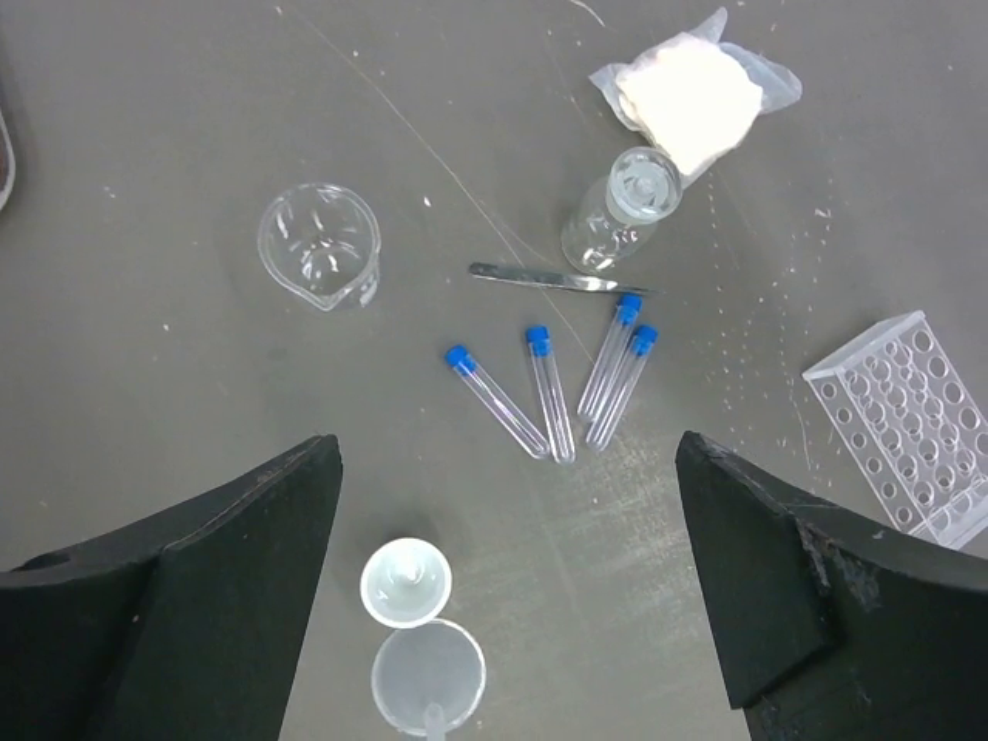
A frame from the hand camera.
Hit the gridded rack at 900,408 sideways toward the farthest side edge of the frame. Which way is that, left or right?
left
Suppose a toy car drives from the gridded rack at 900,408 straight to the photo's left side. Does it have to cross the middle of the photo?
yes
